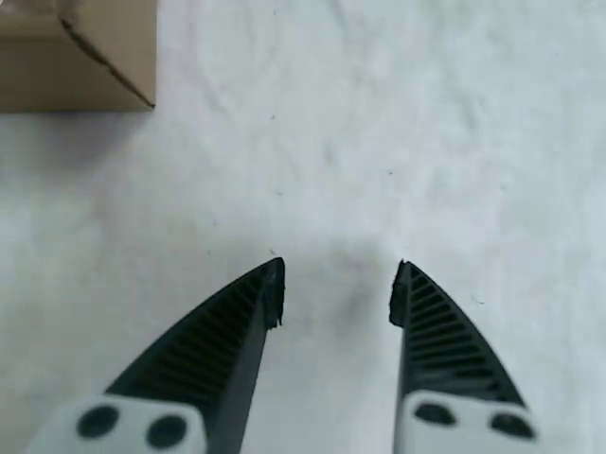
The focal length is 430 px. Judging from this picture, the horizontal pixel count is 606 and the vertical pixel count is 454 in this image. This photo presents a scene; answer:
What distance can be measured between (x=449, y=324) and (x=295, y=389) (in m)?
0.063

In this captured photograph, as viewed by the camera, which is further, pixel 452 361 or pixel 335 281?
pixel 335 281

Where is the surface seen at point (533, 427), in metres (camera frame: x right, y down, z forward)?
(0.039, 0.035, 0.076)

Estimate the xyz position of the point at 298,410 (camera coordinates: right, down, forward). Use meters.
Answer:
(-0.004, 0.062, 0.143)

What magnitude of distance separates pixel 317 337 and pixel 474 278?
0.057 m

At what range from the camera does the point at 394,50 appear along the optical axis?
0.496ft

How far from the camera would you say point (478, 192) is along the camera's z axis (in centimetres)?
14.7

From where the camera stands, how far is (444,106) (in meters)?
0.149

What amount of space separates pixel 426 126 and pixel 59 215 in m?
0.134

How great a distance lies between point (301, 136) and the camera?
15.0 centimetres

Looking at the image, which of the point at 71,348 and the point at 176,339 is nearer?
the point at 176,339

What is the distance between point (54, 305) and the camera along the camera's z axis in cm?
15.1

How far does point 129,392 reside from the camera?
3.19 inches

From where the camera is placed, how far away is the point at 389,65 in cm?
15.1

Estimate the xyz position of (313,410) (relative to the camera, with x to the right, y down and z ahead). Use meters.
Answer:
(0.001, 0.061, 0.143)

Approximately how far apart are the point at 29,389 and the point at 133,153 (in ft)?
0.296

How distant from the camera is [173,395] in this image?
81 mm

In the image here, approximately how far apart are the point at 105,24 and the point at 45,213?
0.076 metres

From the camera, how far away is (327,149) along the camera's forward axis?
0.150 m

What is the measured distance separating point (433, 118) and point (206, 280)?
9.7 centimetres
